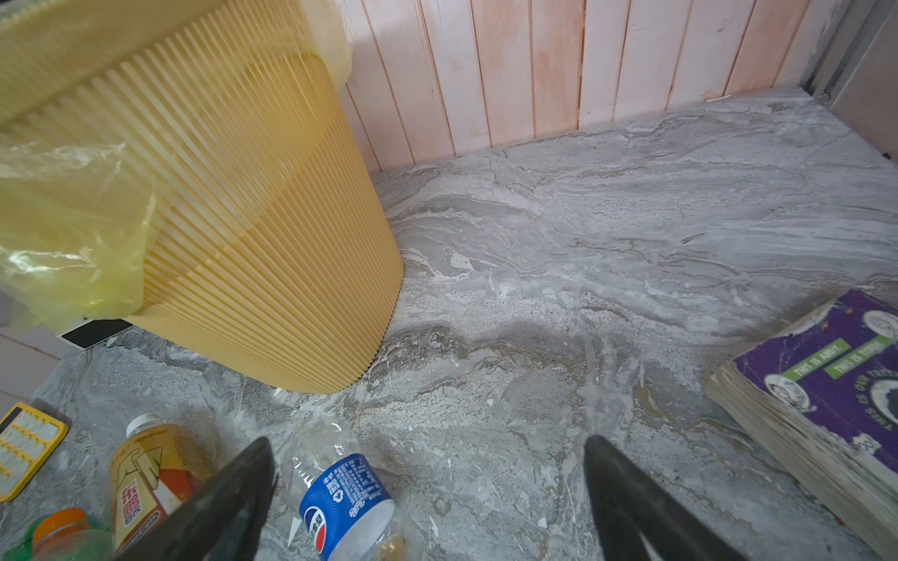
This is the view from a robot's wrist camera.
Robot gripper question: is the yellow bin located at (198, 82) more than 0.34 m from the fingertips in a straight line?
No.
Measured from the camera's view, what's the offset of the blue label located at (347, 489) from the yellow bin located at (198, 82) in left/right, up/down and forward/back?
0.053 m right, 0.228 m down, 0.072 m forward.
